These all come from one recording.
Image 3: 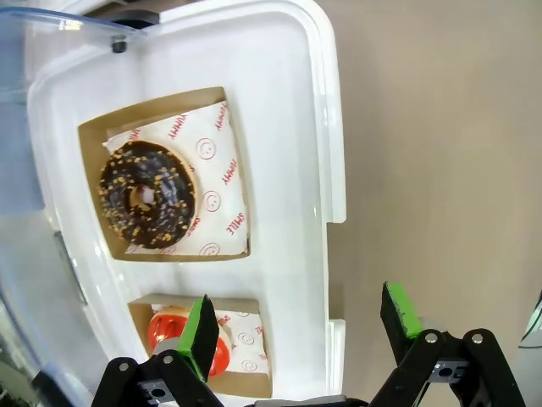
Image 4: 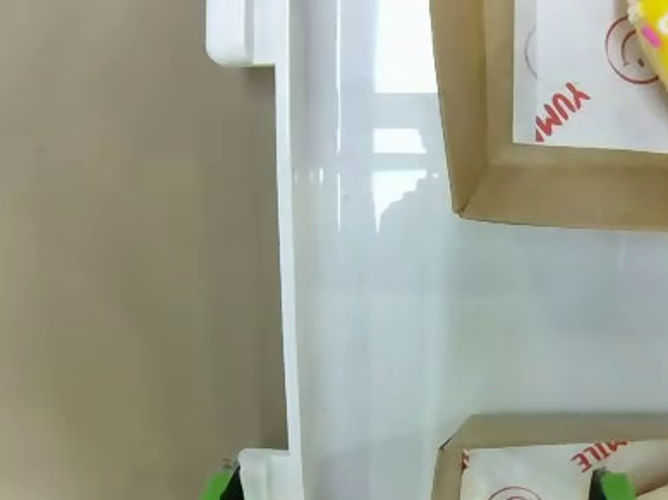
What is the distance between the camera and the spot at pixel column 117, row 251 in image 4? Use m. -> 0.180 meters.
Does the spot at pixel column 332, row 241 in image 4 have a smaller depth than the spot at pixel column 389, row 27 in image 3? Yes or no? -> Yes.
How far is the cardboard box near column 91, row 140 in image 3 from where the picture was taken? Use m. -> 0.241 meters.
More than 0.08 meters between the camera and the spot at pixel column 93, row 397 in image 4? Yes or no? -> Yes.
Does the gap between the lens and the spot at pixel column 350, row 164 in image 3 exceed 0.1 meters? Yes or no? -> Yes.
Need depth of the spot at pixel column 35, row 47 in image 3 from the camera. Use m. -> 0.224 meters.
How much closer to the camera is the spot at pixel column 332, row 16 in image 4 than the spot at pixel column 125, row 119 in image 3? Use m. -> 0.088 meters.
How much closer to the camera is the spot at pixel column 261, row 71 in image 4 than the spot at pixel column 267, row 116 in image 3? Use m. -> 0.070 meters.
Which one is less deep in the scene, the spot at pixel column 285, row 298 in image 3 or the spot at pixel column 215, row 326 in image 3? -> The spot at pixel column 215, row 326 in image 3.
